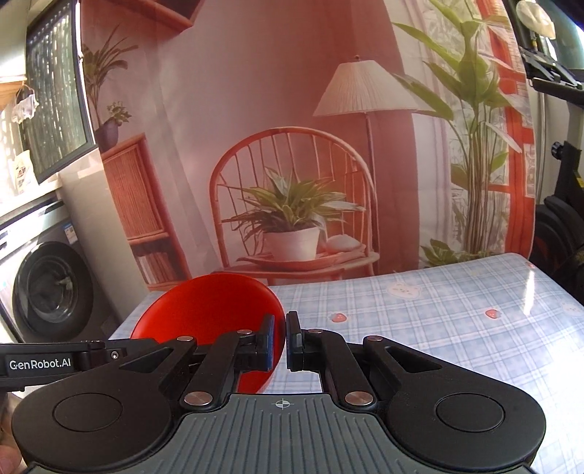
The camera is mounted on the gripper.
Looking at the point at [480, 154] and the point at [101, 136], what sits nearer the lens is the point at [480, 154].
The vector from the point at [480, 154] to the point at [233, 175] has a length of 24.8 inches.
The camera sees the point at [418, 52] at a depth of 17.0 inches.
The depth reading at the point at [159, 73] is 21.3 inches.
